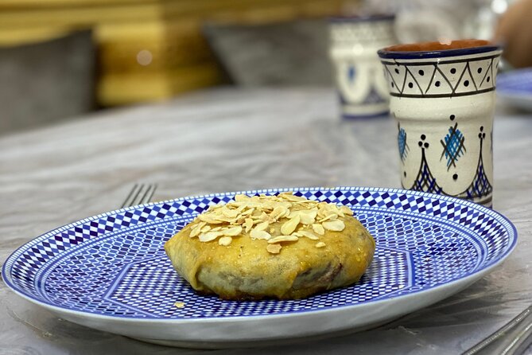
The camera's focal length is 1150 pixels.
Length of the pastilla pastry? About 11.5 centimeters, I think.
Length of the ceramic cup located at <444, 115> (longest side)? Around 10.1 centimeters long.
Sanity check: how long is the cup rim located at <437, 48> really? Probably 7.9 centimeters.
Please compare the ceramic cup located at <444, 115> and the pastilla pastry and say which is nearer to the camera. The pastilla pastry is nearer the lens.
